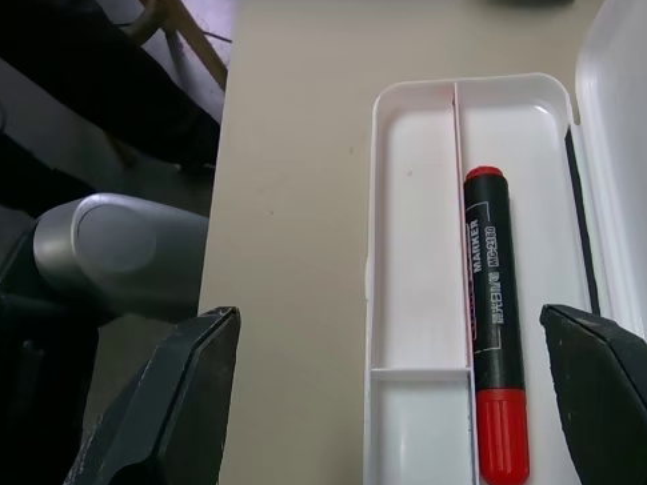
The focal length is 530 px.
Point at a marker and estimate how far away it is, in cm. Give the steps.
Position in the image: (496, 343)
Edge pixels: (473, 330), (518, 327)
Size in the image = √((518 - 473)² + (330 - 327)²) = 45 px
Actual size ≈ 1.6 cm
Distance from the camera = focal length · actual size / size in the image = 530 · 1.6 / 45 = 18.8 cm
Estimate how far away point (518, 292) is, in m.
0.21
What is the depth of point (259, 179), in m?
0.25
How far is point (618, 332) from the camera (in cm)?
10.0
